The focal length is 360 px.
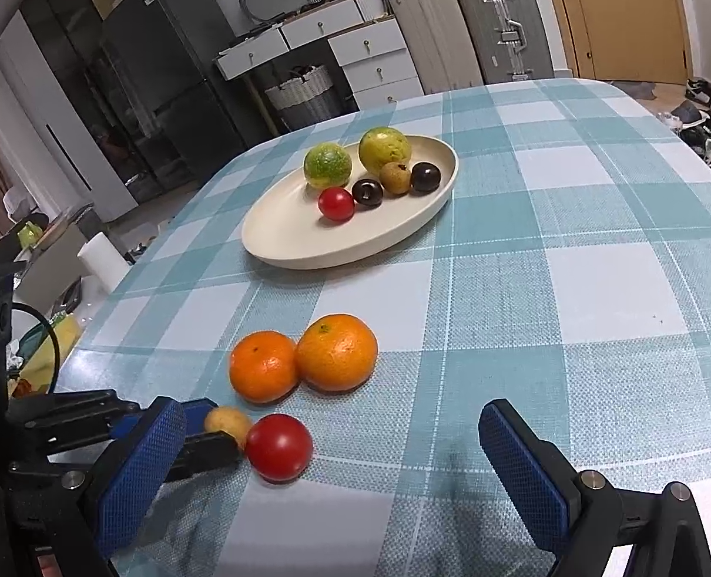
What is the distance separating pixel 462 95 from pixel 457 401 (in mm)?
495

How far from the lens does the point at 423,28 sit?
52.74 inches

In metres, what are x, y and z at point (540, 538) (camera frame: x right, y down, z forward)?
(0.045, 0.057, 0.061)

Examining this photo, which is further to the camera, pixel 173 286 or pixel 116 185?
pixel 116 185

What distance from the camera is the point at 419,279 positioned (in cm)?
23.2

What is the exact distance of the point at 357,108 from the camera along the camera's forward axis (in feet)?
6.064

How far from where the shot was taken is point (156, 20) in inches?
56.09

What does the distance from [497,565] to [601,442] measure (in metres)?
0.067

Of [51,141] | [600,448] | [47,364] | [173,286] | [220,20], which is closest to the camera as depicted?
[600,448]

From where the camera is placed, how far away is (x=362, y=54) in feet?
4.984

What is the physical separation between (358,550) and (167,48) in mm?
2394

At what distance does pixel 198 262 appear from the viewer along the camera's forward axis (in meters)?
0.365

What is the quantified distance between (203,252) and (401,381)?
0.287 m

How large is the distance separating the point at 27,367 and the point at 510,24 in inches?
78.19

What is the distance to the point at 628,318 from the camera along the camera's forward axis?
5.99 inches

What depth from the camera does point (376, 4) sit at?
4.354 ft

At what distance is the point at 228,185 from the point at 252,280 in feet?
0.999

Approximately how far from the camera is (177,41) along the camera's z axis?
153.8 cm

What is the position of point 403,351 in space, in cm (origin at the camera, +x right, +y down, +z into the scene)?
(2.7, 3.4, 19.6)

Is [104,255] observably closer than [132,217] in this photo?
Yes

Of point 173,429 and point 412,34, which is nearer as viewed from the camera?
point 173,429

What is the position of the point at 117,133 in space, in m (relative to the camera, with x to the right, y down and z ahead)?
(-1.886, -1.283, 2.242)

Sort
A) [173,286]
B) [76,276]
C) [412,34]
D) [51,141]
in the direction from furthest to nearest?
[51,141], [412,34], [76,276], [173,286]
